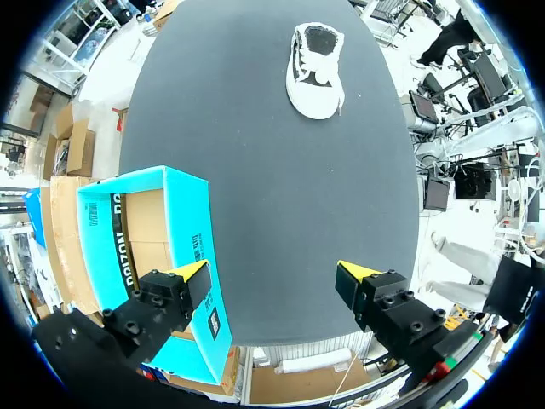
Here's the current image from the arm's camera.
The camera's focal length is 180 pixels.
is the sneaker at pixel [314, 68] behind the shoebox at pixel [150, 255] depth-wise Nope
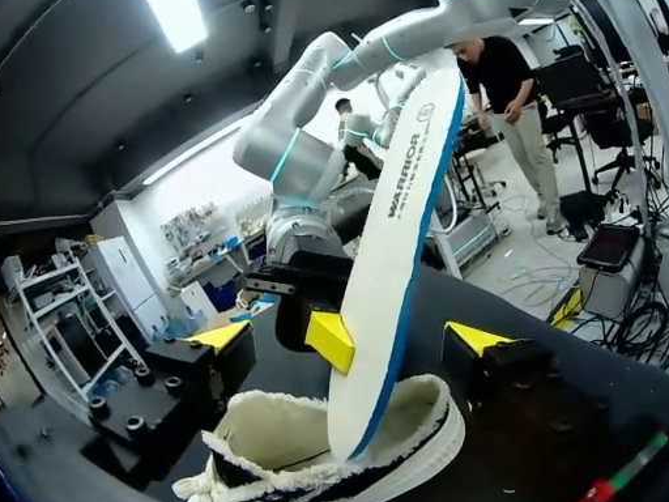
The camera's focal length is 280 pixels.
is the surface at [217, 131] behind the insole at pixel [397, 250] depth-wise Yep
